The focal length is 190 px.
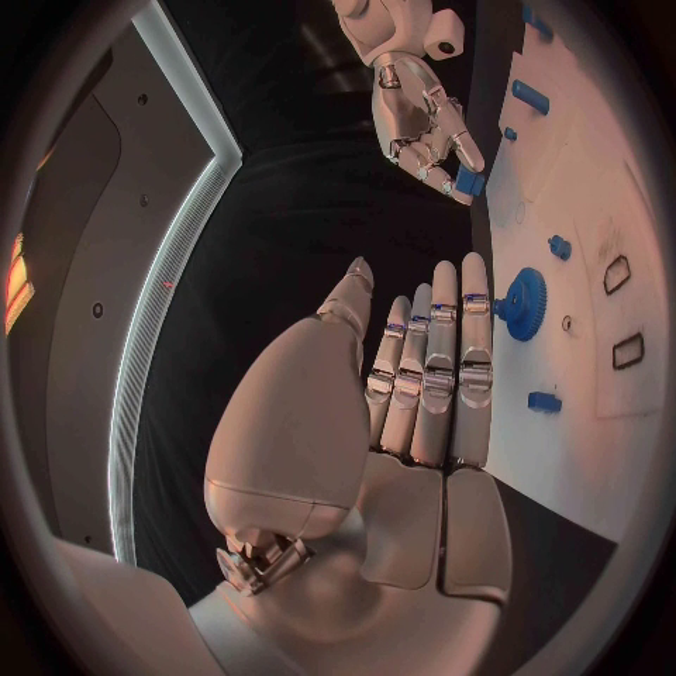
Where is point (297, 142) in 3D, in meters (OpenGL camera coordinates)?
(-0.322, 1.179, -1.124)

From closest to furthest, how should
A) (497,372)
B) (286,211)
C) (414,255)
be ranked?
1. (497,372)
2. (414,255)
3. (286,211)

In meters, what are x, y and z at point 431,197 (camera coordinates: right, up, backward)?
(0.388, 0.483, -0.677)

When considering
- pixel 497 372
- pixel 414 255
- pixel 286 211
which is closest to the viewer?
pixel 497 372

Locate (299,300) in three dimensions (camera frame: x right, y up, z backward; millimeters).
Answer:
(-166, 123, -750)

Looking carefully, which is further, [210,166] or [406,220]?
[210,166]

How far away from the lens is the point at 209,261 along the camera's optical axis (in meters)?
1.036

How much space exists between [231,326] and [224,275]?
0.968 ft

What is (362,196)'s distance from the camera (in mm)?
789

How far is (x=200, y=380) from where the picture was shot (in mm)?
810

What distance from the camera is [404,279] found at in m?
0.632

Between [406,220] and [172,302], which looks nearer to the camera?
[406,220]

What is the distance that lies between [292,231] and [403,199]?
53.3 cm

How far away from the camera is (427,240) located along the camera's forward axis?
639 millimetres

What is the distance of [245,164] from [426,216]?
1.622 m

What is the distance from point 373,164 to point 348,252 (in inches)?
19.03

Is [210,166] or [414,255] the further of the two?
[210,166]

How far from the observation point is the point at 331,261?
0.748m

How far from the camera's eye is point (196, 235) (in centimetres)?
116.0

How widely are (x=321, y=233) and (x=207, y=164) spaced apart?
4.845 feet

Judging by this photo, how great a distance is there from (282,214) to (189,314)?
2.454 feet

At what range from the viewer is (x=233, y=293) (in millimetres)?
880

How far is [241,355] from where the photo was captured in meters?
0.772
